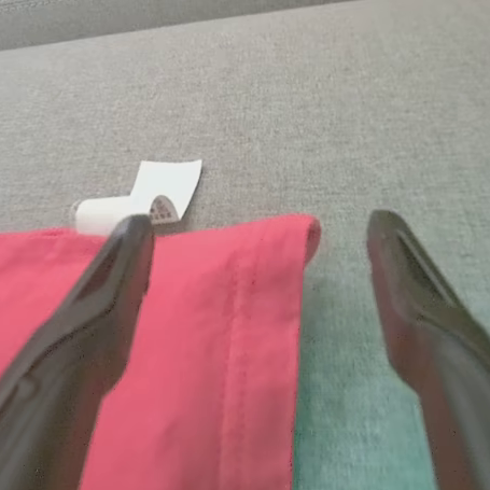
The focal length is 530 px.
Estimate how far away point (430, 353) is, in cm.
7.7
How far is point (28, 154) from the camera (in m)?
0.228
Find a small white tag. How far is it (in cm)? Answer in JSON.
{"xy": [167, 180], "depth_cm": 19.9}
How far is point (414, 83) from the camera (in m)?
0.225
